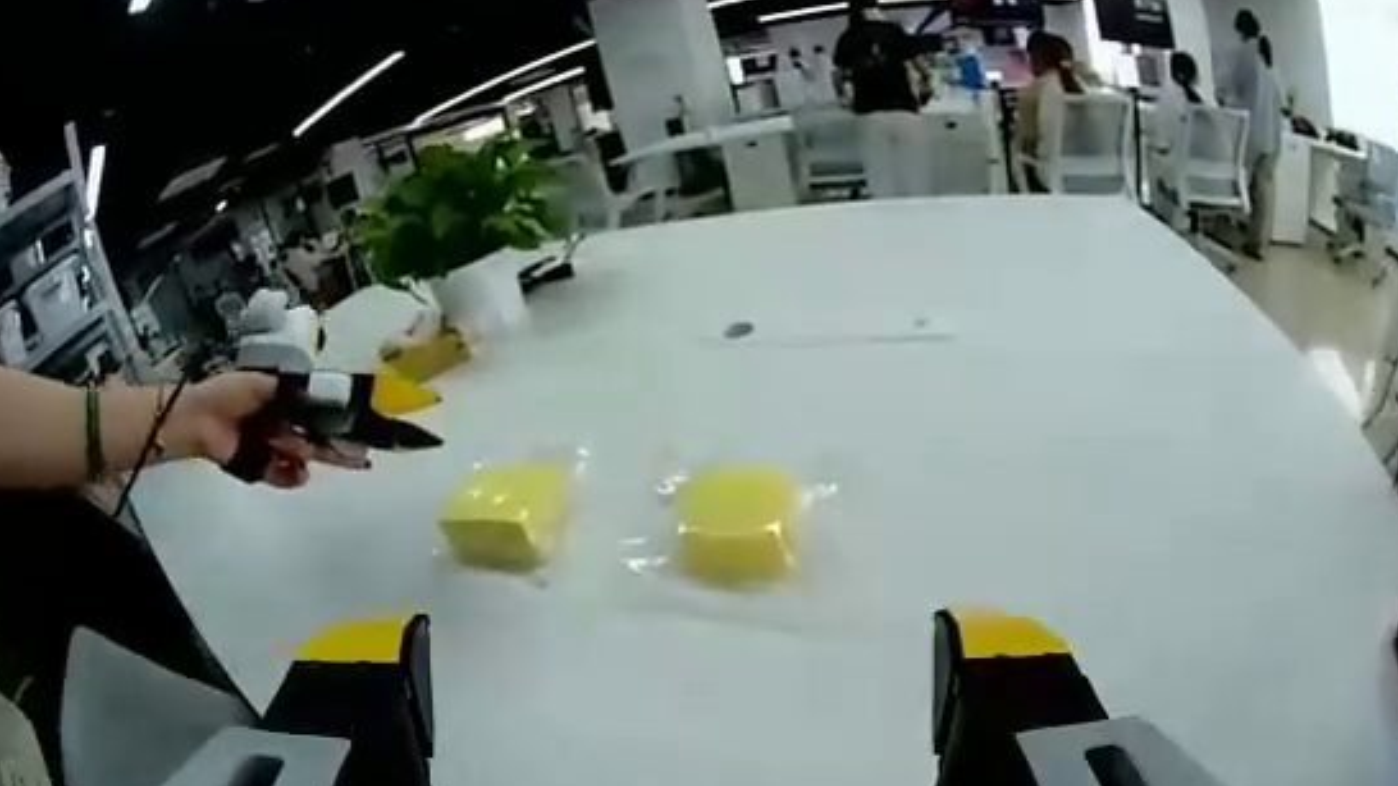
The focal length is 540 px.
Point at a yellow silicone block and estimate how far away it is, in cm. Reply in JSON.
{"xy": [738, 513], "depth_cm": 32.6}
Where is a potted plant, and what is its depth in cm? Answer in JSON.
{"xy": [449, 226], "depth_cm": 69.1}
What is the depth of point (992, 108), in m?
2.663
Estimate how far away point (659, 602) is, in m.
0.322
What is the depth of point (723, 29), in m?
5.361
